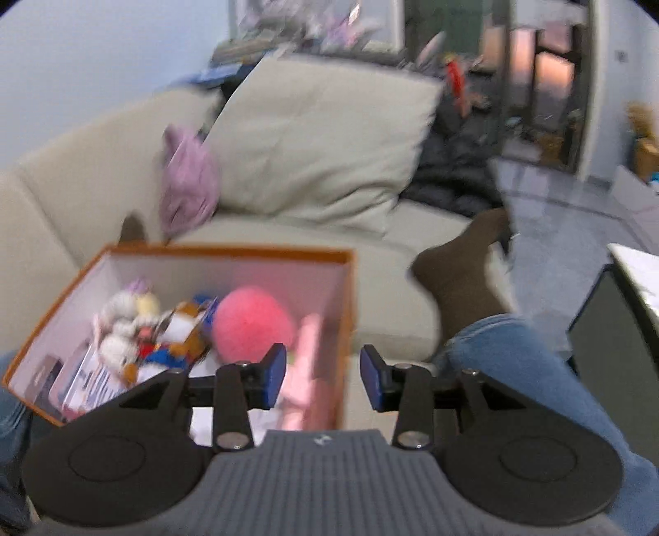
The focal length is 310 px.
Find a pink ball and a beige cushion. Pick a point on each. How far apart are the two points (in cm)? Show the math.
Pink ball: at (250, 320), depth ≈ 26.8 cm
Beige cushion: at (316, 140), depth ≈ 50.3 cm
Offset across the image ≈ 28.2 cm
Depth offset = 50.3 - 26.8 = 23.5 cm
Straight-line distance = √(offset across the image² + depth offset²) = √(28.2² + 23.5²) = 36.7 cm
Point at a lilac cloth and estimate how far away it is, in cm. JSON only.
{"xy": [190, 175], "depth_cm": 50.2}
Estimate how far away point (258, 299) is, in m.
0.280
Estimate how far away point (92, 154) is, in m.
0.410
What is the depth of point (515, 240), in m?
1.221
